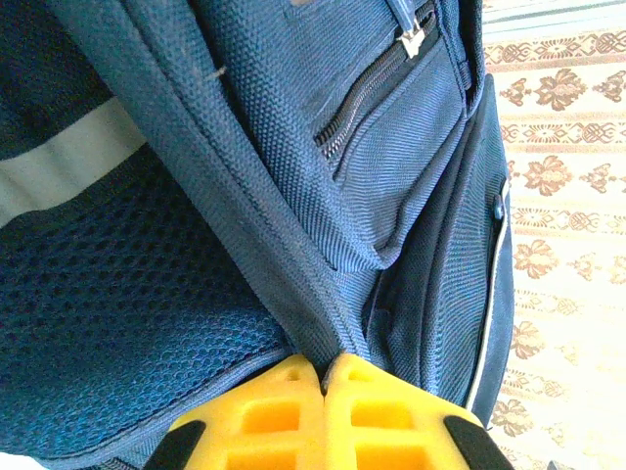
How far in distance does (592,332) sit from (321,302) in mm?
685

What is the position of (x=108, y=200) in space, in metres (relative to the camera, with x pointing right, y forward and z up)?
(-0.047, 0.085, 0.008)

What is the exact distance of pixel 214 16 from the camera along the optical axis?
69mm

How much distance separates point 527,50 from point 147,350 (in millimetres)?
764

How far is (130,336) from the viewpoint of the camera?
0.09m

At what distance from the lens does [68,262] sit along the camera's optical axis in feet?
0.27

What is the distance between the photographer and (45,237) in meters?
0.08

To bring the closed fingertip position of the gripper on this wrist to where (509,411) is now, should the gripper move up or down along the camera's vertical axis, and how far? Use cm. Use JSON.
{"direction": "down", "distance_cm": 27.3}

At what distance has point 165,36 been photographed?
0.204ft

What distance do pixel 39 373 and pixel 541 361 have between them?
726 millimetres

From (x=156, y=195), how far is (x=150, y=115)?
26mm

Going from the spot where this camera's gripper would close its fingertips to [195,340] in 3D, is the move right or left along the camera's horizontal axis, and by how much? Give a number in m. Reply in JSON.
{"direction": "left", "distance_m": 0.033}

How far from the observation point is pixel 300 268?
0.08 metres

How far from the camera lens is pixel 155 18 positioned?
6.1 centimetres

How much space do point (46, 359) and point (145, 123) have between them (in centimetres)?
5.7

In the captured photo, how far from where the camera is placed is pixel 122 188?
0.09 m

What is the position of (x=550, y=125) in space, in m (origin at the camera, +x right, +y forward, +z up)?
(0.388, 0.625, 0.182)

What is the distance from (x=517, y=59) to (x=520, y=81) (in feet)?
0.13

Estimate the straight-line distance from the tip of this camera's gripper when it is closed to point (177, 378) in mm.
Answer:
37

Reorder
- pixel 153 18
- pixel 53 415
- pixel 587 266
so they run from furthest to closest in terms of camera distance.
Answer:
pixel 587 266
pixel 53 415
pixel 153 18

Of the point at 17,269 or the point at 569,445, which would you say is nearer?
the point at 17,269

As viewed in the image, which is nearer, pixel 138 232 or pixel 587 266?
pixel 138 232

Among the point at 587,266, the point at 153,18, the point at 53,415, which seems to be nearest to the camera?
the point at 153,18

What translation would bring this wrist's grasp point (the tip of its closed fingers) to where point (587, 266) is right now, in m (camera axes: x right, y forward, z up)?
(0.428, 0.505, -0.015)

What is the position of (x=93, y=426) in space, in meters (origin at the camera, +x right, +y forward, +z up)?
(-0.051, 0.087, -0.044)

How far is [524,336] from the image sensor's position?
2.120 ft

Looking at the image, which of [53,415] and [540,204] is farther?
[540,204]
